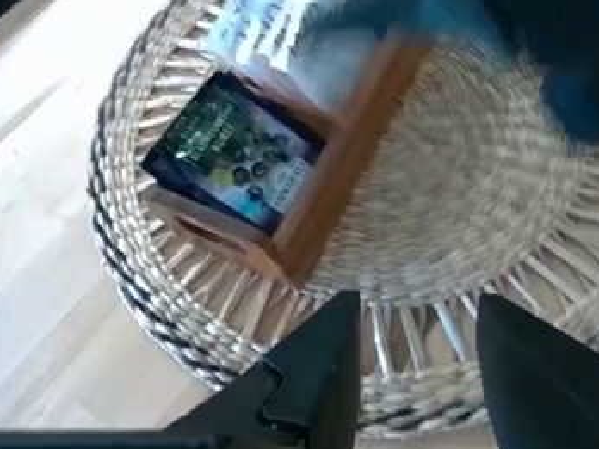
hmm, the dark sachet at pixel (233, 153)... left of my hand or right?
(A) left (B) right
A
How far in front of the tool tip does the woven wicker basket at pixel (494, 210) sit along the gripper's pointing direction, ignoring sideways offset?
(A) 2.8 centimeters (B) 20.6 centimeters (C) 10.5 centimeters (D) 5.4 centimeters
B
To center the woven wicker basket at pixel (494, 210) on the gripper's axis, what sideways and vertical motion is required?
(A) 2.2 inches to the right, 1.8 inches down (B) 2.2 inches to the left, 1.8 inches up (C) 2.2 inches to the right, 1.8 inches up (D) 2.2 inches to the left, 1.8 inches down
A
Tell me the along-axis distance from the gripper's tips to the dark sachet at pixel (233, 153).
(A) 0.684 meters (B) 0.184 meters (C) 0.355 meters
B
